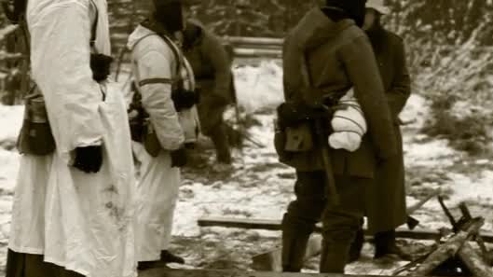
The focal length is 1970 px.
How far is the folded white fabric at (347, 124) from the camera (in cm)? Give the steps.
Edges: (352, 89), (343, 149)
Actual size ~ 31.1 cm
Size in the image = sqrt((352 - 343)**2 + (149 - 89)**2) = 61 px
Distance = focal length * actual size / size in the image = 1970 * 31.1 / 61 = 1004.4 cm
